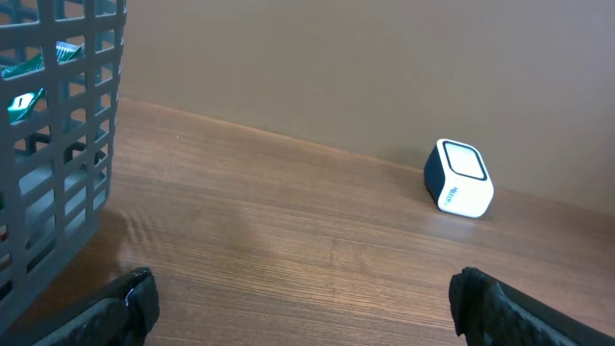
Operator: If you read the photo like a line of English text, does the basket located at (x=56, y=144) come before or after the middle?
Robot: Before
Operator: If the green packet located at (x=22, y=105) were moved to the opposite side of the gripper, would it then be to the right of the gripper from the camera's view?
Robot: Yes
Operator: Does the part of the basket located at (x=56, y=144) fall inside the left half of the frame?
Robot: Yes
